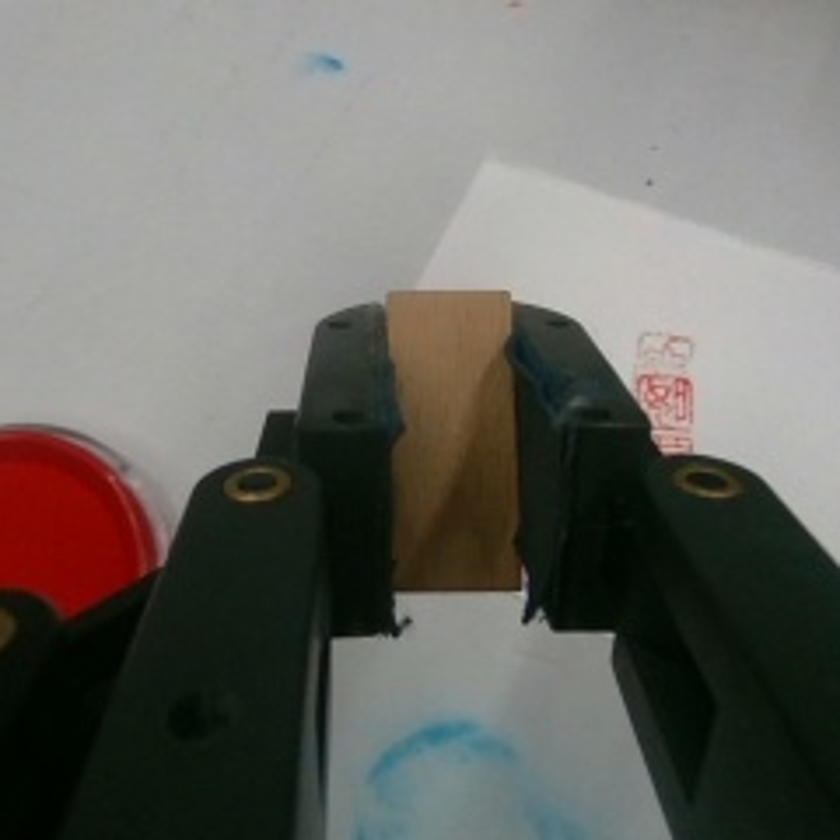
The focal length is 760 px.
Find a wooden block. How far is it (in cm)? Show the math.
Position in the image: (456, 516)
Opposite edges: (451, 291), (457, 588)
Span in the image = √((457 - 451)² + (588 - 291)²) = 297 px
True span ≈ 3.9 cm
Distance = focal length · true span / span in the image = 760 · 3.9 / 297 = 10.0 cm
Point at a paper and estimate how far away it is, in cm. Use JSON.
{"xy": [806, 376], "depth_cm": 17.9}
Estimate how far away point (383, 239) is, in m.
0.20
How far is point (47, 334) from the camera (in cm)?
19.9
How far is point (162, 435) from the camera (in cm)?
18.7
